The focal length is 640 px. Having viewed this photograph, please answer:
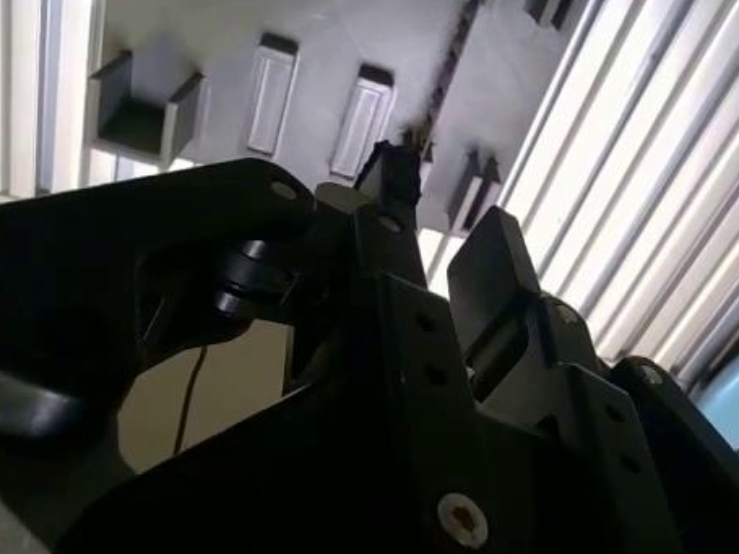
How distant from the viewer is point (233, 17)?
0.950 feet

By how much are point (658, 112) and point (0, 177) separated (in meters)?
0.347

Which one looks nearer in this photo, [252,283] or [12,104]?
[252,283]

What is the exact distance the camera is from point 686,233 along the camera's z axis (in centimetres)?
34.9

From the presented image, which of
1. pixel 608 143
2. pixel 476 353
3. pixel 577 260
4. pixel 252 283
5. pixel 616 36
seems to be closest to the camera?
pixel 252 283

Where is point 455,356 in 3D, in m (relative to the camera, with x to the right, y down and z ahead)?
(0.012, 0.011, 0.086)

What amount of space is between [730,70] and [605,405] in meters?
0.276

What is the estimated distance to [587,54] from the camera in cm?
29.6

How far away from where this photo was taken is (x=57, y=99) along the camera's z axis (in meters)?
0.326

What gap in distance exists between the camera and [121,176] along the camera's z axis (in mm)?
352

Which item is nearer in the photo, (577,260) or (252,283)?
(252,283)

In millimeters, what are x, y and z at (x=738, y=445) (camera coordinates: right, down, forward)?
(238, 109, 402)

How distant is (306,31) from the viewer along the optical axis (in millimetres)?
291

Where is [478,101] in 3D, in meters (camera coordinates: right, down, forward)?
(0.053, -0.085, 0.305)

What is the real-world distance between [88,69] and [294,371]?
271mm

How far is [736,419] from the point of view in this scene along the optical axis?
0.388 meters

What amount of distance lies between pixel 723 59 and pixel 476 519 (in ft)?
1.006

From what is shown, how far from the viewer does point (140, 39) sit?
0.299 meters

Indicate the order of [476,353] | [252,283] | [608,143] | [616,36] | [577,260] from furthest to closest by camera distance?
[577,260]
[608,143]
[616,36]
[476,353]
[252,283]

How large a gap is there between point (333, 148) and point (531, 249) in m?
0.128

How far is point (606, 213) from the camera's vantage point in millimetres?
346

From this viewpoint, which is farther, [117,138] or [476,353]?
[117,138]

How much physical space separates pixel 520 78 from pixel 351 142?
0.087 m
